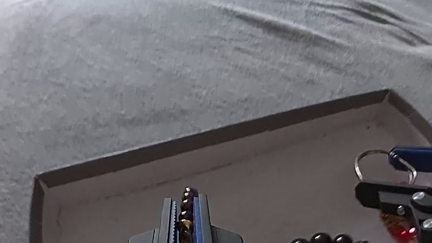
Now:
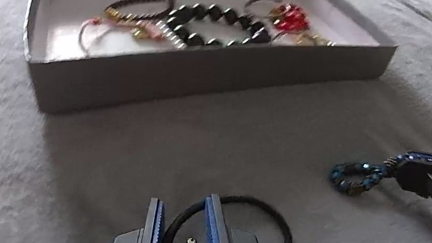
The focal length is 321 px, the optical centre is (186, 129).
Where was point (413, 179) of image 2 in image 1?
moved
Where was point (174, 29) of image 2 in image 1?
out of view
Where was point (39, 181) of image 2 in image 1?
out of view
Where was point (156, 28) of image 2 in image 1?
out of view
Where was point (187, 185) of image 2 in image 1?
out of view
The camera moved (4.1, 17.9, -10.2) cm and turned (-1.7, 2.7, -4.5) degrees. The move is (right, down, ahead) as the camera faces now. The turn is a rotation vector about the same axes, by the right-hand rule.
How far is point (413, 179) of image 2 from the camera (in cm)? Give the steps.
In image 1: it moved, so can't triangulate
Estimated depth ≈ 14.5 cm
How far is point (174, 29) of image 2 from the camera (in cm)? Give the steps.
In image 1: out of view, so can't triangulate
Estimated depth ≈ 23.8 cm
